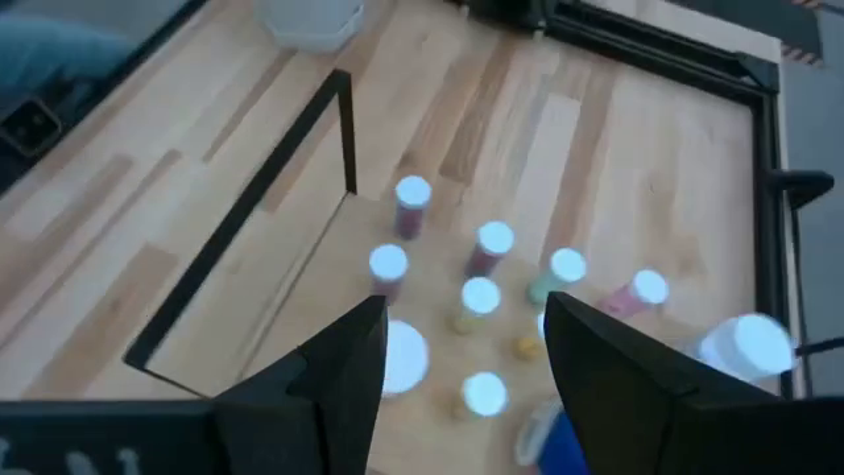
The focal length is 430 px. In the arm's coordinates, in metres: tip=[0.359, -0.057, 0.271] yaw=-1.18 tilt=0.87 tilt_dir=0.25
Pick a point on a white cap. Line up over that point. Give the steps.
White cap: at (388, 257)
Going straight down, the gripper lands at: (384, 423)
Error right in the image ≈ -0.010 m
Error up in the image ≈ 0.096 m
Image right, in the arm's axes = (cos(yaw), sin(yaw)) = (cos(-1.18), sin(-1.18)) = (0.381, -0.925)
Image up, in the arm's axes = (-sin(yaw), cos(yaw)) = (0.925, 0.381)
Move = error right * image right + error up * image up = -0.010 * (0.381, -0.925) + 0.096 * (0.925, 0.381) = (0.085, 0.046) m
Goal = tip + move = (0.359, -0.057) + (0.085, 0.046) = (0.444, -0.011) m
Distance to move = sqrt(0.085^2 + 0.046^2) = 0.097 m
Lined up before moving (within 0.02 m)? 0.097 >= 0.02, so no
